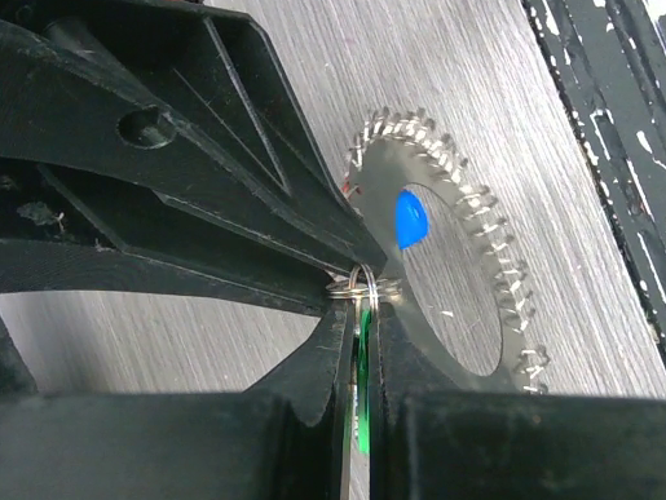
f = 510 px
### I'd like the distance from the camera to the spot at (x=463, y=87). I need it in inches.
Looks like 13.0 in.

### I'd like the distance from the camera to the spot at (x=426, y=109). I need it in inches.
Looks like 13.4 in.

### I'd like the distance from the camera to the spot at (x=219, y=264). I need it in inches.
Looks like 5.1 in.

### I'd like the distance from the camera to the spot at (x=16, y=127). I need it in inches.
Looks like 3.1 in.

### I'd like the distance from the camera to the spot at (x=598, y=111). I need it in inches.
Looks like 11.9 in.

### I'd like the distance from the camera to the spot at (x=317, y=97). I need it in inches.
Looks like 14.6 in.

